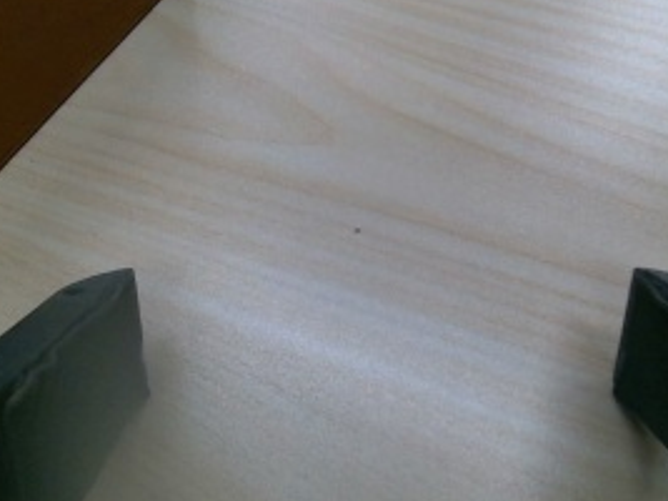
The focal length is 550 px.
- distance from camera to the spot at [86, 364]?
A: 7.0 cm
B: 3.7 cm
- A
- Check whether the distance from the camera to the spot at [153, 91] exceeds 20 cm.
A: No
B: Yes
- A
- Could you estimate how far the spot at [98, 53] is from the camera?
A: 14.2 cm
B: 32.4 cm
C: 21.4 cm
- A
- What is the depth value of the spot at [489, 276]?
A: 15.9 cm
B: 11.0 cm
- B
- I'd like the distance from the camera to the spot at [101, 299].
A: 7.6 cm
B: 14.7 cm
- A
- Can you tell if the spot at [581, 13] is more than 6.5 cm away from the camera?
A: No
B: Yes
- B
